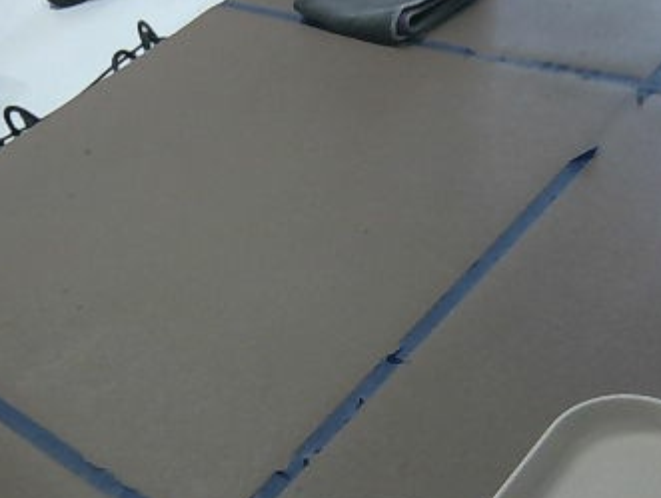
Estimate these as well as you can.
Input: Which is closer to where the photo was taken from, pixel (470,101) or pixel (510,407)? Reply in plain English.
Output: Going with pixel (510,407).
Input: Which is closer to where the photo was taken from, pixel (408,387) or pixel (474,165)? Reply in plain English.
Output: Going with pixel (408,387).
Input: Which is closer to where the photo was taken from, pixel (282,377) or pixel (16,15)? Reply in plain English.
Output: Going with pixel (282,377).
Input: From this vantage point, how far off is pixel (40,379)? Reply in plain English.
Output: Pixel (40,379) sits about 0.486 metres away.
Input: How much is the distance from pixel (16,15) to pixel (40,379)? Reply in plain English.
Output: Best guess: 0.862 metres.
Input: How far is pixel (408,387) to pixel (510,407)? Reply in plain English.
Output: About 0.048 metres apart.
